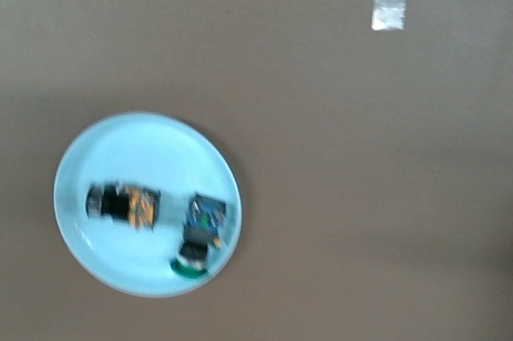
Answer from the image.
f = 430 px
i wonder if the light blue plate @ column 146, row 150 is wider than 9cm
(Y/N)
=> Y
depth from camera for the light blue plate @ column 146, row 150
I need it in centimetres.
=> Approximately 40.9cm.
